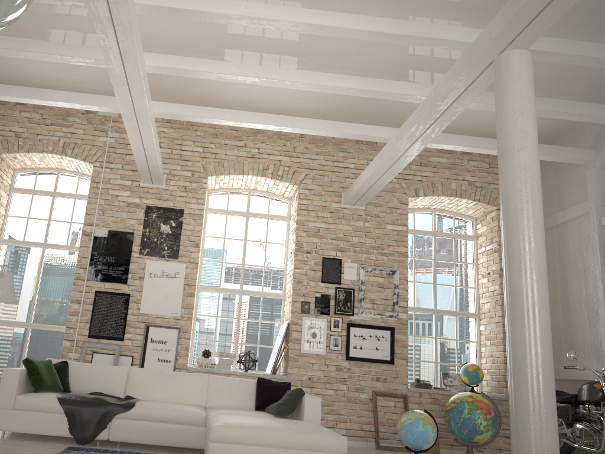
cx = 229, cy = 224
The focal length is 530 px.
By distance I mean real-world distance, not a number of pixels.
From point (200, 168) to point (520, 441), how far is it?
19.9 ft

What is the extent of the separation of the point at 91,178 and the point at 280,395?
4334 mm

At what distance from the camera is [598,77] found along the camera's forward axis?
6.58m

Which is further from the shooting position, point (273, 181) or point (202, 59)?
point (273, 181)

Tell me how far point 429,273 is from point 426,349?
1.24 meters

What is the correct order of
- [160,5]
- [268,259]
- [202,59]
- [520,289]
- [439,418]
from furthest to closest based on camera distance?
[268,259] → [439,418] → [202,59] → [160,5] → [520,289]

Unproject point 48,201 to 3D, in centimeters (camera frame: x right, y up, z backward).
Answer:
(-299, 38, -870)

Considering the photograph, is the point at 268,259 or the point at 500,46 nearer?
the point at 500,46

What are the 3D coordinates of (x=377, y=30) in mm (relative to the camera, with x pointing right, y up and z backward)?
(1411, 1855, -5043)

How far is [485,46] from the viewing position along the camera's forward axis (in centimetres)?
416

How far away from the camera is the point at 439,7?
562 centimetres

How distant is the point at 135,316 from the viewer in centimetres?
761

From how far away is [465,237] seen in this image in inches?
351

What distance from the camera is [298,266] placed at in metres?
7.95

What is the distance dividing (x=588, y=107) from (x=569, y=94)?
93cm

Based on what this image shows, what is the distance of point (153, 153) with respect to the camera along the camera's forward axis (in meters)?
6.91

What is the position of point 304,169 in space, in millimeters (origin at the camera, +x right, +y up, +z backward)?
(1184, 871, -8356)

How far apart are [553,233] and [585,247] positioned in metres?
0.72

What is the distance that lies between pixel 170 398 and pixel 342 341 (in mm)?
2872

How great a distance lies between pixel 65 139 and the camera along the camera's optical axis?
27.1 feet

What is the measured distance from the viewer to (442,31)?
5.08m

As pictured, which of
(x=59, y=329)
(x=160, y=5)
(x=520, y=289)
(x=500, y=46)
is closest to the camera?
(x=520, y=289)

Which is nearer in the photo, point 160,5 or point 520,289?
point 520,289
